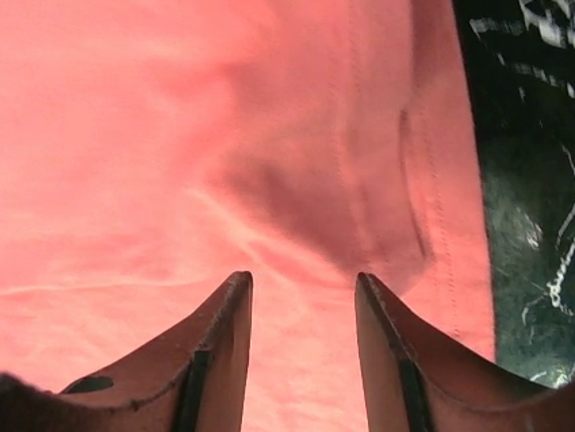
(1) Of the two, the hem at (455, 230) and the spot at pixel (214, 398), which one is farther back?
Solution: hem at (455, 230)
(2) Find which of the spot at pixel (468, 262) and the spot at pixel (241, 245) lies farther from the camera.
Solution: spot at pixel (241, 245)
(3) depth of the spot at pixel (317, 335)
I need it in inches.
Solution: 8.6
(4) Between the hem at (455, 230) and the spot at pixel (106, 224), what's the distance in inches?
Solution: 5.6
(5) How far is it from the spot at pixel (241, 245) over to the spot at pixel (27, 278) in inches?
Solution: 4.9
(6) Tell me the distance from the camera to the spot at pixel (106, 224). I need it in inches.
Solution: 8.9
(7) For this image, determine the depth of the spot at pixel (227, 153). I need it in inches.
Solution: 7.4
